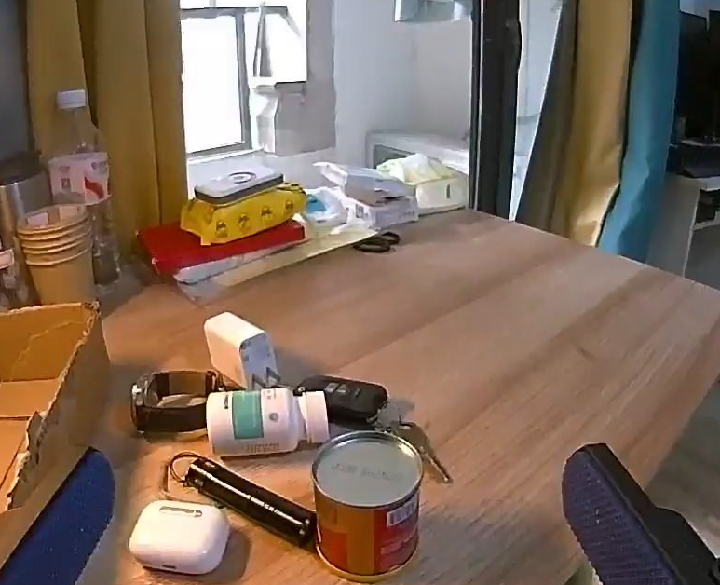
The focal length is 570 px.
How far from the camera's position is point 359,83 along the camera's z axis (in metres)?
2.53

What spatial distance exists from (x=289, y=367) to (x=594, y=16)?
1.03m

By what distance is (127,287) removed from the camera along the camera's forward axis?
24.02 inches

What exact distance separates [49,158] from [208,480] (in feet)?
1.32

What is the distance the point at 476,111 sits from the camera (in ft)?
4.01

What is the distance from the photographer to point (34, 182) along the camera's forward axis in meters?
0.51

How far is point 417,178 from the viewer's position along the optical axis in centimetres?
77.4

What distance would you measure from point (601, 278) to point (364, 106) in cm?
219.1

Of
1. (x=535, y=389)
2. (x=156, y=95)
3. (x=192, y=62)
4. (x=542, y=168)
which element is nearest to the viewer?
(x=535, y=389)

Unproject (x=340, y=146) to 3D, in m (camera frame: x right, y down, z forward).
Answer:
(-0.088, -0.674, 2.609)

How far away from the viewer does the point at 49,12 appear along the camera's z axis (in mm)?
476

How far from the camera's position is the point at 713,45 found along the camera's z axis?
4.899 ft

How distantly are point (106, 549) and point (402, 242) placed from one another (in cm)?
50.6

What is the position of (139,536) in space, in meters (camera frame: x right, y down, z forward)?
(-0.119, 0.133, 0.277)

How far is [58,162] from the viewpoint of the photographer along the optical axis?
1.730 feet

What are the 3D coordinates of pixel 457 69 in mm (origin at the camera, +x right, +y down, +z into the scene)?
(454, -1017, 2474)

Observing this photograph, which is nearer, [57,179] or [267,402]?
[267,402]

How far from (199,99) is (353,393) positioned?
2.27 m

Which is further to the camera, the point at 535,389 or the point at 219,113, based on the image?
the point at 219,113

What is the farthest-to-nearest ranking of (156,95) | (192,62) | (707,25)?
1. (192,62)
2. (707,25)
3. (156,95)

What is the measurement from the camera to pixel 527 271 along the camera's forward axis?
0.62 metres

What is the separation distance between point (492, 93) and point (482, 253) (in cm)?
67.9

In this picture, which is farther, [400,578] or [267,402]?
[267,402]
